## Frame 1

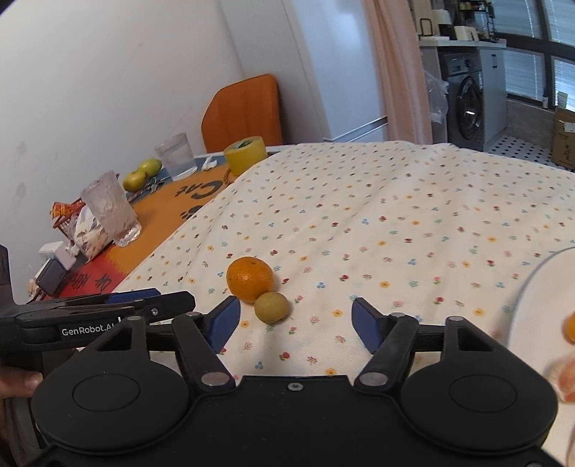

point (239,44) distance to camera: 1.017 m
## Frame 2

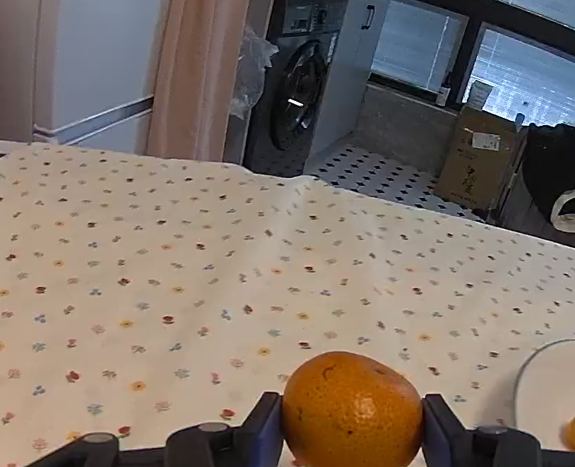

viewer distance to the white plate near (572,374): 0.293 m
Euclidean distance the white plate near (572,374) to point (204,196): 0.334 m
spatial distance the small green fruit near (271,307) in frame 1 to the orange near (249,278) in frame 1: 0.031 m
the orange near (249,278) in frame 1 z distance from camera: 0.224 m
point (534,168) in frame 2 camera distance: 1.138 m
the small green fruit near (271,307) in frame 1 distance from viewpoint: 0.209 m
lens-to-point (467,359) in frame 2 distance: 0.332 m
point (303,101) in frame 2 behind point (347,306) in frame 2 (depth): 1.623 m
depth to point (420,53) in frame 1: 0.875 m
